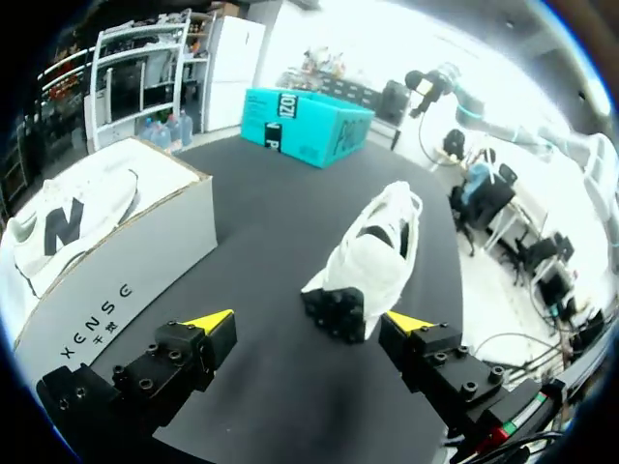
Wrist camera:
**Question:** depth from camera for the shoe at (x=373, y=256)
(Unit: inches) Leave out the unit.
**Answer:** 5.7

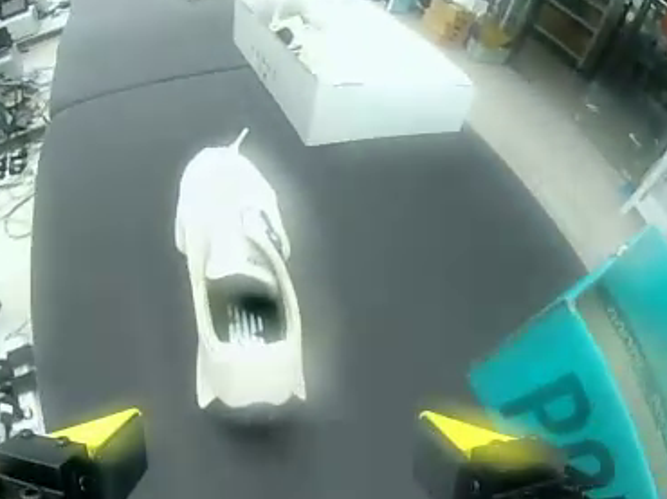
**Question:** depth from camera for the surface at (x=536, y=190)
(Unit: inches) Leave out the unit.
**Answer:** 77.2

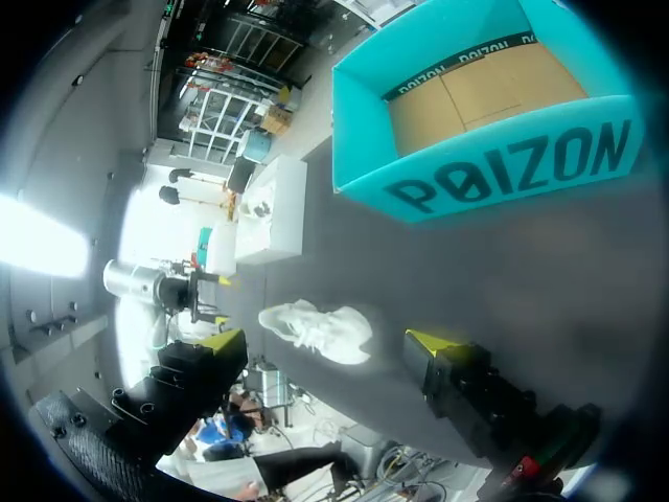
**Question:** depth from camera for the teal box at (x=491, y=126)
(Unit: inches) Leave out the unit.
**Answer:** 4.2

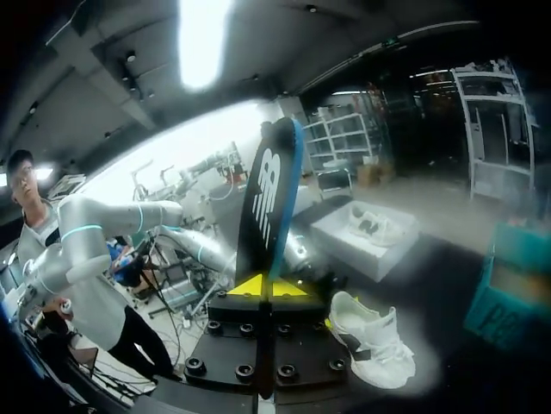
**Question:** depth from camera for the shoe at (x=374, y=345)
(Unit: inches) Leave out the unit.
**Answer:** 9.5

